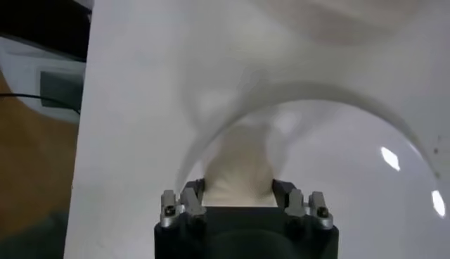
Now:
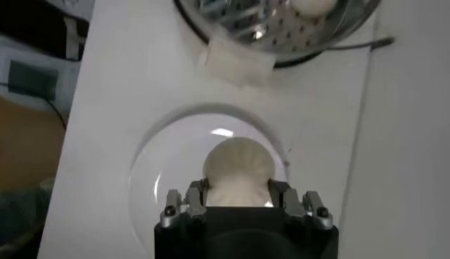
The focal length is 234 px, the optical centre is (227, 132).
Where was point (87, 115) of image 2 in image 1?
[104, 121]
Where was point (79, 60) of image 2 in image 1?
hidden
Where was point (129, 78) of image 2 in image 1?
[159, 57]
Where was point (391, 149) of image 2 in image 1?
out of view
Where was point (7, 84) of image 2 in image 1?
[40, 98]
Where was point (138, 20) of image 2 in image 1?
out of view
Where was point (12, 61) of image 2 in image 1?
[41, 72]
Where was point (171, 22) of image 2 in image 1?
out of view
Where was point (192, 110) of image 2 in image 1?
[262, 98]
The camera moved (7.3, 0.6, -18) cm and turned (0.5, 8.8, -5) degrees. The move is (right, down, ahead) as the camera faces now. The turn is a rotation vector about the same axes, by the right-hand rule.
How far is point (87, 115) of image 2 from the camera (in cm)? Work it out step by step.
In image 1: (104, 121)
Lens distortion: small
Without the rotation = (104, 121) rotated by (-0.5, -8.8, 5) degrees = (55, 109)
Disparity in x = 55 − 87 = -32 px
Pixels from centre = 55 − 227 = -172 px
Depth = (focal length × move right − pixels from centre × move ahead) / disparity = (234 × 7.3 − (-172) × (-18)) / (-32) = (1708.2 − 3096) / (-32) = -1387.8 / (-32) = 43.4 cm
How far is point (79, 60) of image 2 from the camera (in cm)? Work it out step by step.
In image 1: hidden, so can't triangulate
Estimated depth ≈ 90.0 cm
